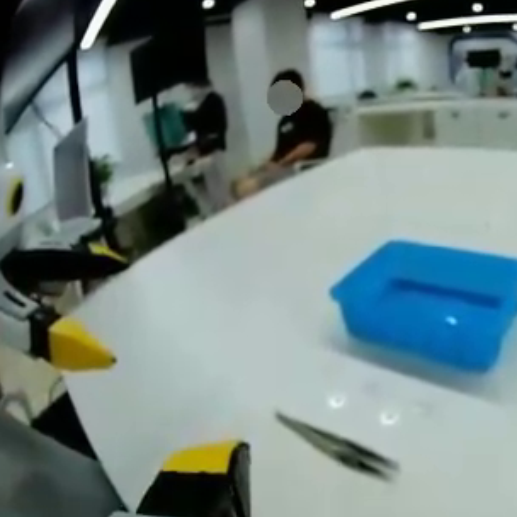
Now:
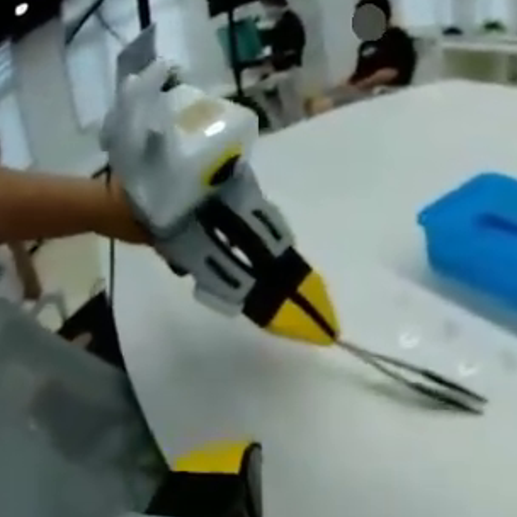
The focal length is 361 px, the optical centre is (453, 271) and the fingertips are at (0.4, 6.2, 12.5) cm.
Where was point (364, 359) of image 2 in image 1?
[296, 430]
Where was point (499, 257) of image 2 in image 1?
[406, 316]
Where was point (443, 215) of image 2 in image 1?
[353, 287]
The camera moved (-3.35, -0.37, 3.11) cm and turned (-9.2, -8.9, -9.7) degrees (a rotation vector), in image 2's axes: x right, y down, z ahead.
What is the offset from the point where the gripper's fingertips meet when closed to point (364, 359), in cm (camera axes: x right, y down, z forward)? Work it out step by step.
In image 1: (296, 430)
Lens distortion: too large to triangulate
Estimated depth: about 25.2 cm
Right of the camera: about -6.5 cm
Down from the camera: about 6.4 cm
Offset = (right, down, depth) - fingertips = (-6.5, 6.4, 25.2) - (0.4, 6.2, 12.5) = (-6.9, 0.2, 12.7) cm
If I closed now, would that point be between the fingertips? no
